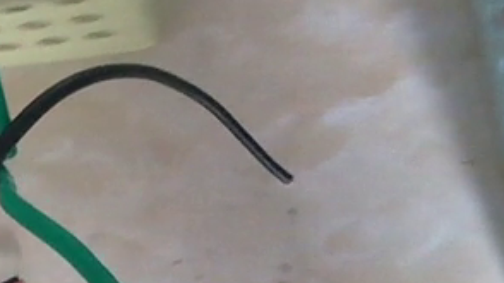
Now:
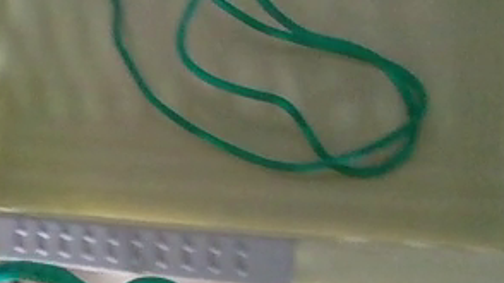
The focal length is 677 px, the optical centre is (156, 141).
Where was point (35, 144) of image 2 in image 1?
out of view
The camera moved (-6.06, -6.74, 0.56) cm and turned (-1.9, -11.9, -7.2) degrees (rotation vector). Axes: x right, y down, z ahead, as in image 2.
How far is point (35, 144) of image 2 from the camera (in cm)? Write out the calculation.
Same point in image 1: out of view, so can't triangulate
Depth: about 26.8 cm
